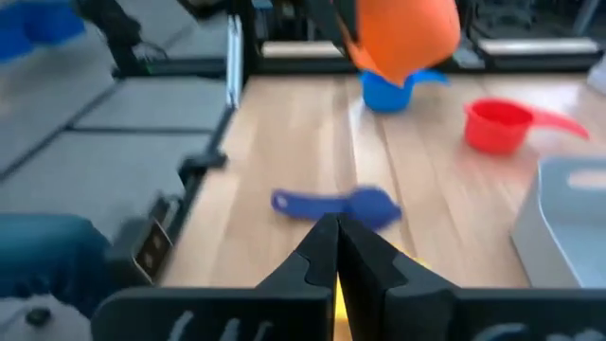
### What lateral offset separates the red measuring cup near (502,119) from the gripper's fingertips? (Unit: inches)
right: 9.6 in

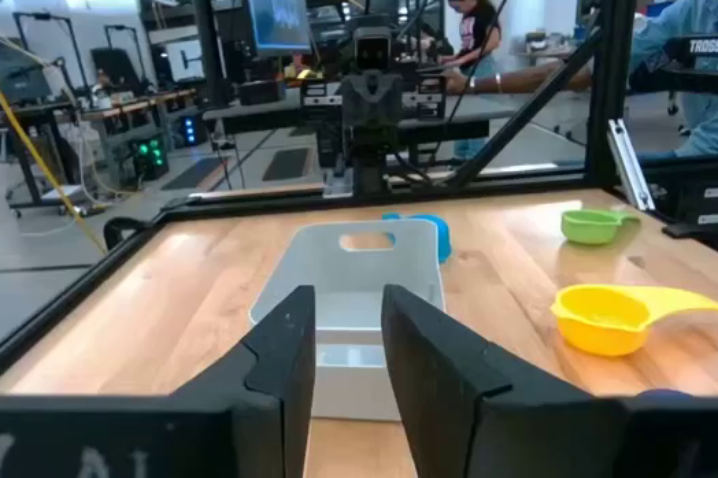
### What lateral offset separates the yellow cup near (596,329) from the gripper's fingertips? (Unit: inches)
right: 7.9 in

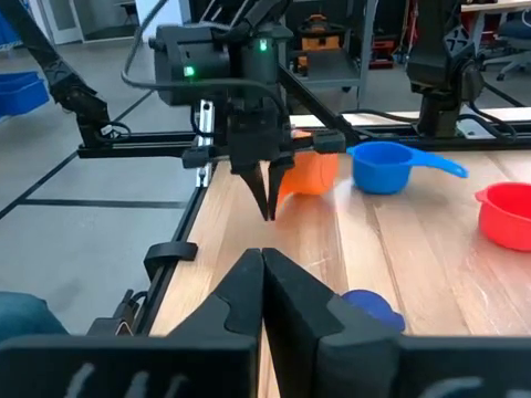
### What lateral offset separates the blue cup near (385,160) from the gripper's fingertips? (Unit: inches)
right: 8.2 in

